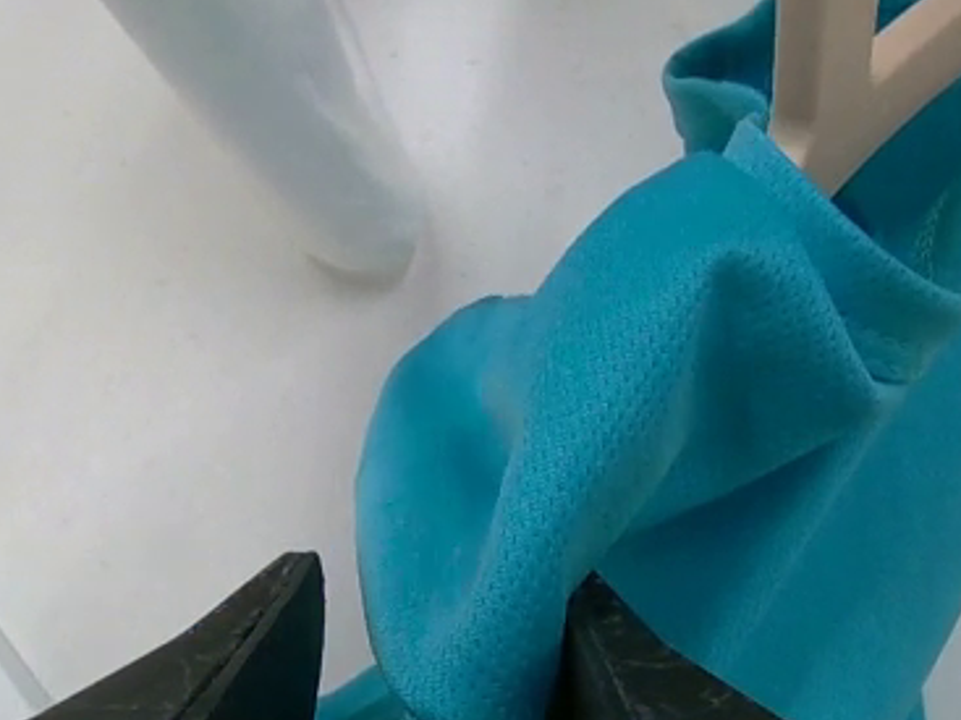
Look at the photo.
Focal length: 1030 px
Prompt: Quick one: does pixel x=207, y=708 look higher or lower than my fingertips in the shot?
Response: Pixel x=207, y=708 is lower in the shot.

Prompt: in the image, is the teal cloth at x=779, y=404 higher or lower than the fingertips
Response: In the image, the teal cloth at x=779, y=404 appears higher than the fingertips.

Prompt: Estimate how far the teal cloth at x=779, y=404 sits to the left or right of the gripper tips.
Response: 4.8 centimeters right, roughly.

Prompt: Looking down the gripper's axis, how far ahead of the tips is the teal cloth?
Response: 1.3 centimeters or so.

